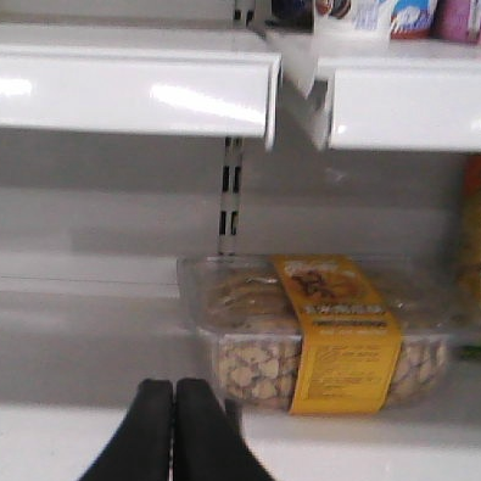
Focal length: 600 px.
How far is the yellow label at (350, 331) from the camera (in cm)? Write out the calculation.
Actual size ≈ 7.6 cm
Edges: (302, 337), (399, 326)
Size in the image = √((399 - 302)² + (337 - 326)²) = 98 px
Distance = focal length × actual size / size in the image = 600 × 7.6 / 98 = 46.5 cm
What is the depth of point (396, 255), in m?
0.643
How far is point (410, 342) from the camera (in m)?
0.454
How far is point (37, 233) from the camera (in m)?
0.661
